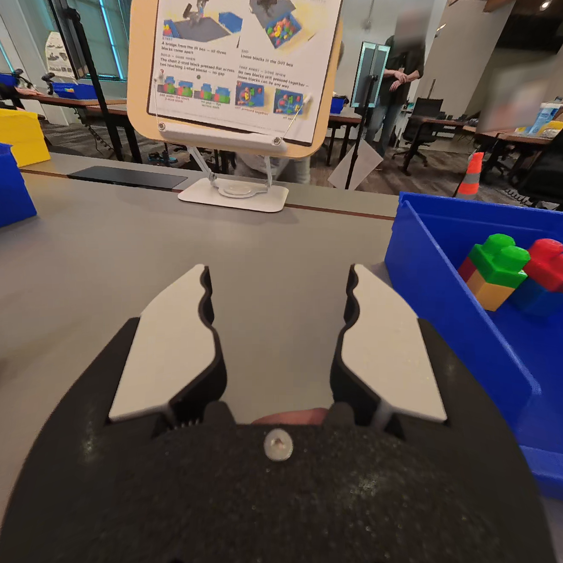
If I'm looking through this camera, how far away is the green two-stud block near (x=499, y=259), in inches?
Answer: around 10.4 inches
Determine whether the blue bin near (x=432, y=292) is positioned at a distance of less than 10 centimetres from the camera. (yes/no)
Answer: no
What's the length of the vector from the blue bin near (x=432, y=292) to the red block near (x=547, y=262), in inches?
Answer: around 7.8 inches
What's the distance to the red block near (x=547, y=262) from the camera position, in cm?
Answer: around 27.8 centimetres
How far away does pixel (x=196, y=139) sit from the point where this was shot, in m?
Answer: around 0.393 metres
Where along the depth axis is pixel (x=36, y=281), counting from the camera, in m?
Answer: around 0.277 metres
